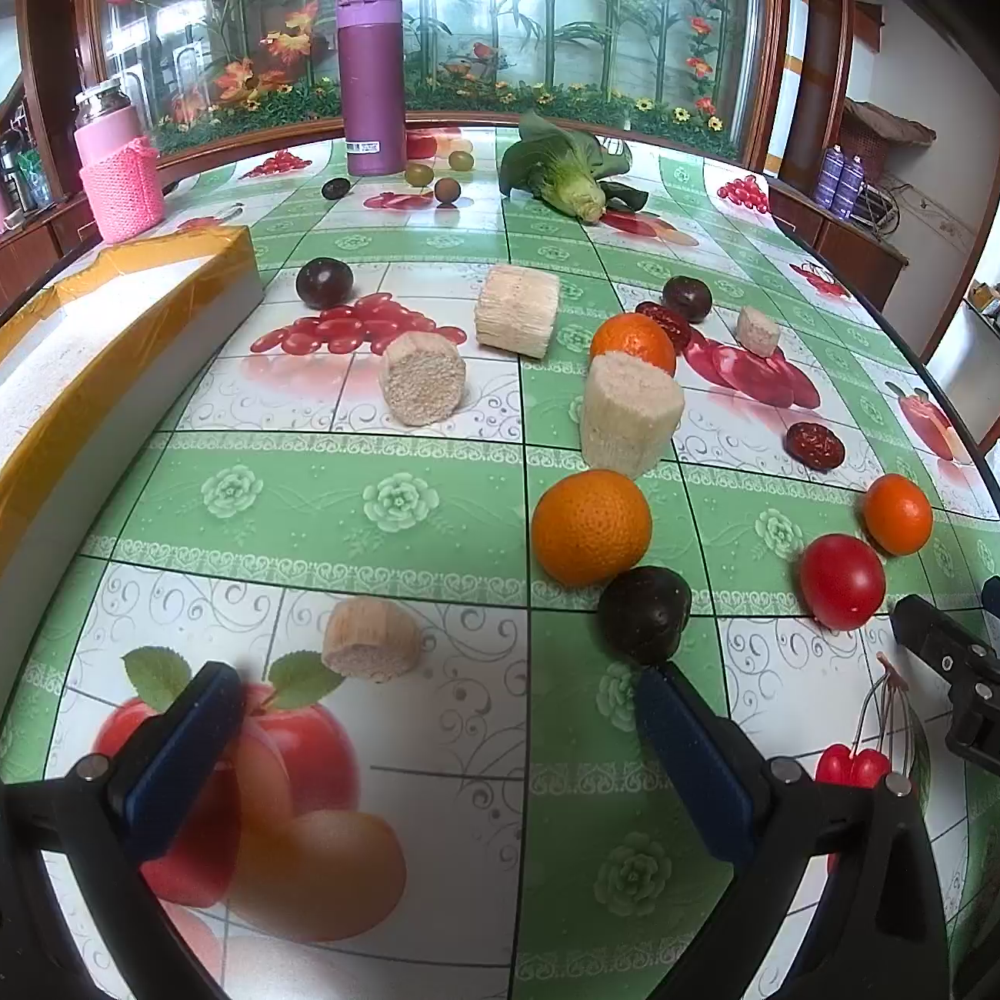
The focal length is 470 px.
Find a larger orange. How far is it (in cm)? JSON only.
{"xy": [592, 522], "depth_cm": 10.5}
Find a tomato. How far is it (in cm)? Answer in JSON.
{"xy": [840, 568], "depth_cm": 10.5}
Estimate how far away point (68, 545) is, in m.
0.124
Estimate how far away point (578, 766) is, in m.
0.100
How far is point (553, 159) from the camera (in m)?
0.278
